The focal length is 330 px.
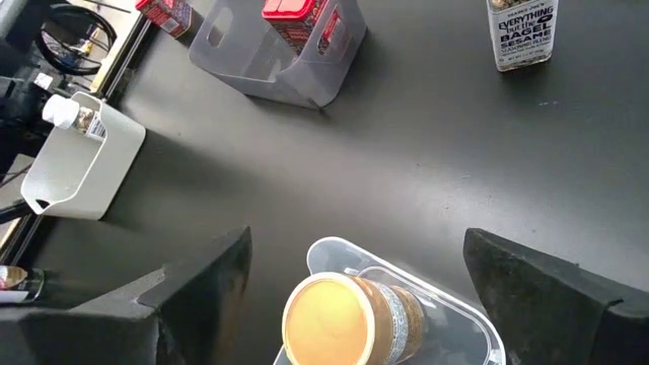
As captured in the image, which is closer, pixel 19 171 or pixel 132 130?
pixel 132 130

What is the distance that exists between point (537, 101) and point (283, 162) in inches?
10.29

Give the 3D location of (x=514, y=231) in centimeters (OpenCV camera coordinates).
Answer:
(14.1, 3.4, 24.6)

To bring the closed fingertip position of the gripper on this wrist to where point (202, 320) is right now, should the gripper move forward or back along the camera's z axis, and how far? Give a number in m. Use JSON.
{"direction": "back", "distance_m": 0.034}

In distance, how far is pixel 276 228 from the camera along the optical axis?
1.203 feet

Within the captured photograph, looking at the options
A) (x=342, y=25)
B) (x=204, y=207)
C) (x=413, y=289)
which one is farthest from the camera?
(x=204, y=207)

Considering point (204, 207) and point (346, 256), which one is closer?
point (346, 256)

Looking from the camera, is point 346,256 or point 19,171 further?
point 19,171

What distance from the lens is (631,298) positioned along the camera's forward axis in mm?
60

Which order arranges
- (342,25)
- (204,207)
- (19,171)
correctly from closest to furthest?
1. (342,25)
2. (204,207)
3. (19,171)

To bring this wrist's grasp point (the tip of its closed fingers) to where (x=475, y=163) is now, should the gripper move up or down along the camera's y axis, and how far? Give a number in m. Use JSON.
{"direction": "up", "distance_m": 0.038}

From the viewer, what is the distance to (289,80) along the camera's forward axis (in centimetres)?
33.9

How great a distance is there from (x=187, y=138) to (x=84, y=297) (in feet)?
0.993

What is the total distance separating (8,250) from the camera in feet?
2.242

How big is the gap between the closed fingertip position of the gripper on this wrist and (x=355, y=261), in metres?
0.134

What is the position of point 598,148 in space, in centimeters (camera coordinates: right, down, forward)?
(19.6, -2.8, 23.5)

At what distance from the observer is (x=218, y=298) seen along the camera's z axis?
0.275 feet

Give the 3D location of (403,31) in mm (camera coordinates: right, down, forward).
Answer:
(85, -173, 366)

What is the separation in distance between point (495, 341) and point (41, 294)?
738 millimetres

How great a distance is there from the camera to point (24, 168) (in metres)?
0.848

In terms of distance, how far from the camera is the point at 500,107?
0.926 ft

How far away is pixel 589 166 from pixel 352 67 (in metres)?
0.255

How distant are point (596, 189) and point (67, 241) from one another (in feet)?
2.561

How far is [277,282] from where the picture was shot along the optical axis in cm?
34.2

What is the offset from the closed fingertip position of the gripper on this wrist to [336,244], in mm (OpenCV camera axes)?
(-4, 23, 125)

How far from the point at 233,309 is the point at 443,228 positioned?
21.8cm

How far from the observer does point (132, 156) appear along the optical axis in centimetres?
56.3
